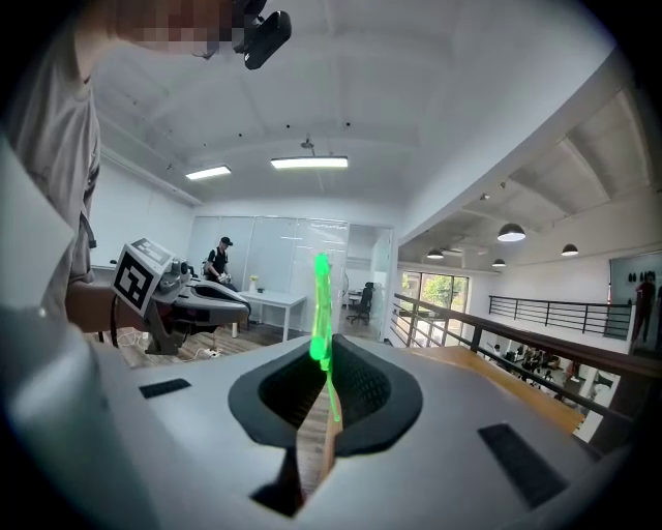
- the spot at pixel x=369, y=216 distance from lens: 10.2 ft
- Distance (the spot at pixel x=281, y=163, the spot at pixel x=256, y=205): 5.6 ft
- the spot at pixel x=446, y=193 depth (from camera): 4.8 ft
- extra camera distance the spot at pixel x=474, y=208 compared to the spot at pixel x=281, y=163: 3.7 ft
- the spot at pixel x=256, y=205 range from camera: 11.1 ft
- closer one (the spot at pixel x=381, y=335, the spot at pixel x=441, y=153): the spot at pixel x=441, y=153
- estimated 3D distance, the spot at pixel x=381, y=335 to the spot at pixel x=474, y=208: 13.3 ft
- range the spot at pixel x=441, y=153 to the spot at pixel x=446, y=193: 1.9 ft
